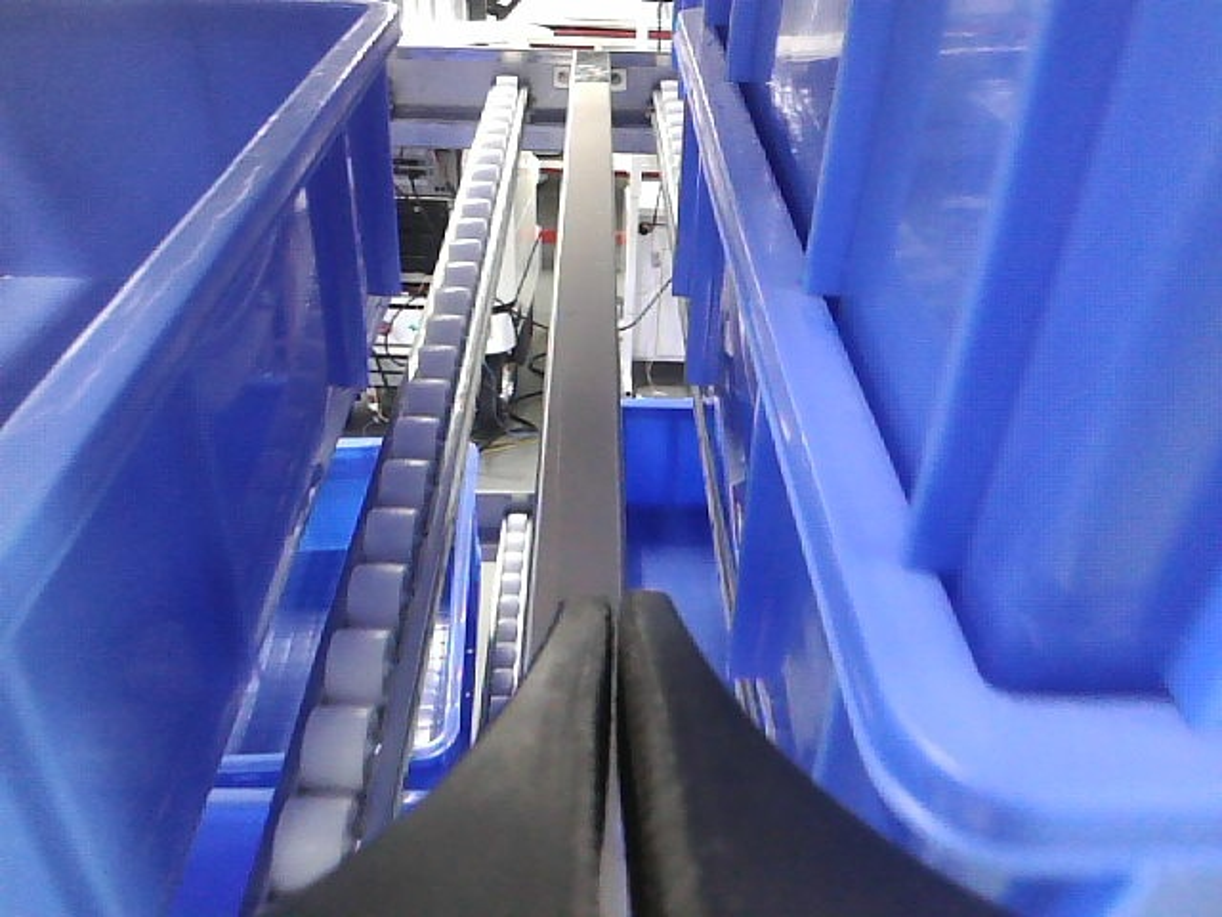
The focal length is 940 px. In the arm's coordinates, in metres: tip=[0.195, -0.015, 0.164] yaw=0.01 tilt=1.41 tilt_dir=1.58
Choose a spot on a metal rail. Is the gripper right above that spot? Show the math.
Metal rail: pixel (579, 384)
Going straight down, the gripper lands at: (606, 728)
Offset right in the image ~ -0.006 m
Offset up in the image ~ 0.366 m
Image right, in the arm's axes = (cos(yaw), sin(yaw)) = (cos(0.01), sin(0.01)) = (1.000, 0.010)
Image up, in the arm's axes = (-sin(yaw), cos(yaw)) = (-0.010, 1.000)
Move = offset right * image right + offset up * image up = -0.006 * (1.000, 0.010) + 0.366 * (-0.010, 1.000) = (-0.010, 0.366) m
Target = tip + move = (0.195, -0.015) + (-0.010, 0.366) = (0.185, 0.351) m
Distance to move = sqrt((-0.010)**2 + 0.366**2) = 0.366 m
Lined up (within 0.02 m)? 0.366 >= 0.02, so no
